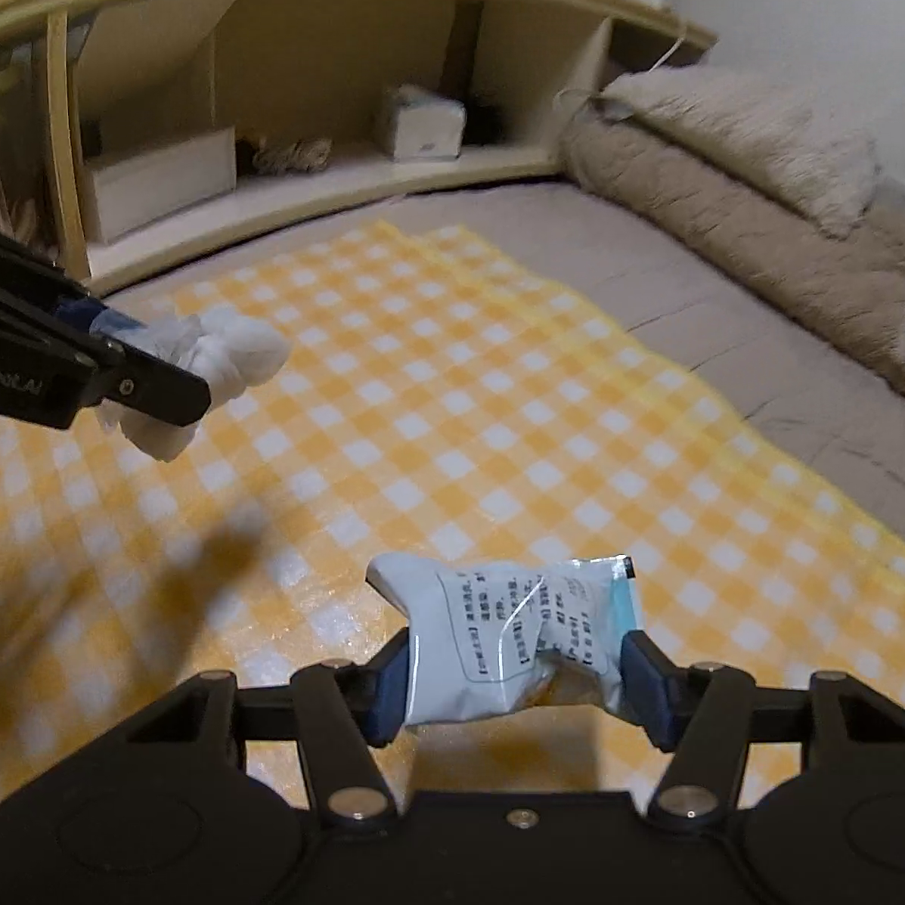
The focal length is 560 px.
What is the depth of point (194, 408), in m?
0.158
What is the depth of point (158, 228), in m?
0.420
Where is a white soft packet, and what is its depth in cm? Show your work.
Position in the image: (504, 636)
Edge pixels: (502, 562), (510, 712)
Size in the image = sqrt((510 - 502)**2 + (712 - 562)**2) = 150 px
True size ~ 3.6 cm
Distance from the camera = focal length * true size / size in the image = 560 * 3.6 / 150 = 13.4 cm
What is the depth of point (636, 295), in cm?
53.7
